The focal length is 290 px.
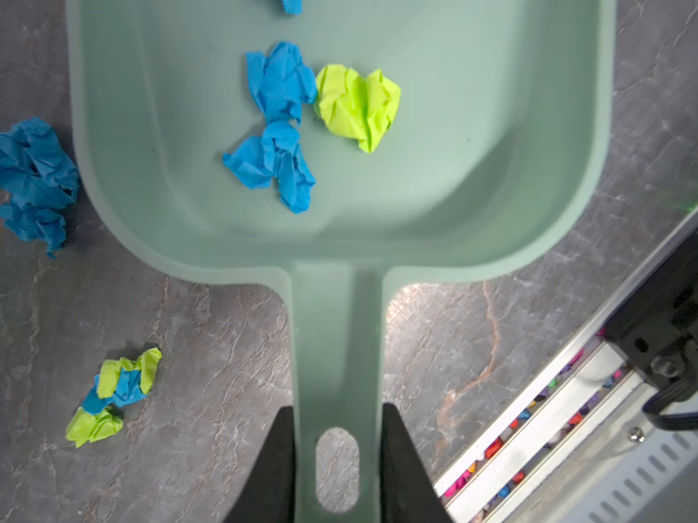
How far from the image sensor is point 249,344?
175mm

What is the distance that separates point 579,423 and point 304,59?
0.268 meters

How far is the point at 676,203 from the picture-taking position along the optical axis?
0.617 ft

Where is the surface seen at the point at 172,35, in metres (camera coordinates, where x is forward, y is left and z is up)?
(0.100, 0.063, 0.075)

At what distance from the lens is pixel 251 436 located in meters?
0.186

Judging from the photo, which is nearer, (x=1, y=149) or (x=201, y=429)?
(x=1, y=149)

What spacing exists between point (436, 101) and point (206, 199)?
0.305 feet

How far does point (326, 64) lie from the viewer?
107 mm

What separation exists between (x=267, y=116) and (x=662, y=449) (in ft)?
1.047

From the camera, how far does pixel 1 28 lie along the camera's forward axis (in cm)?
13.4

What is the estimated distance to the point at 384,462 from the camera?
77 millimetres

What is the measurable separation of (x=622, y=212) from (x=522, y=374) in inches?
4.27

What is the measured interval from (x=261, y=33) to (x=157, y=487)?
24.8 cm

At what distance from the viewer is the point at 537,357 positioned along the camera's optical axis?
19.7 cm

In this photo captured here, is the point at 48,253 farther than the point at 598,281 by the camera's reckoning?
No

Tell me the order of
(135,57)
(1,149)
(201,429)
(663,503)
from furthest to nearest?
1. (663,503)
2. (201,429)
3. (1,149)
4. (135,57)

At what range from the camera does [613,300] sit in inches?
7.69

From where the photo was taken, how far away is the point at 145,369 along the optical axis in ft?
0.523

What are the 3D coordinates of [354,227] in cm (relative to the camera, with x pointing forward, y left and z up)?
(11.6, -0.2, 1.3)

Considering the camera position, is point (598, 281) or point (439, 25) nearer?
point (439, 25)

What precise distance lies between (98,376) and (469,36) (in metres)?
0.240

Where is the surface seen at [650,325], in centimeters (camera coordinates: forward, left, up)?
(19.4, -18.5, -3.7)

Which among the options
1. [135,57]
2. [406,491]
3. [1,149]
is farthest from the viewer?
[1,149]
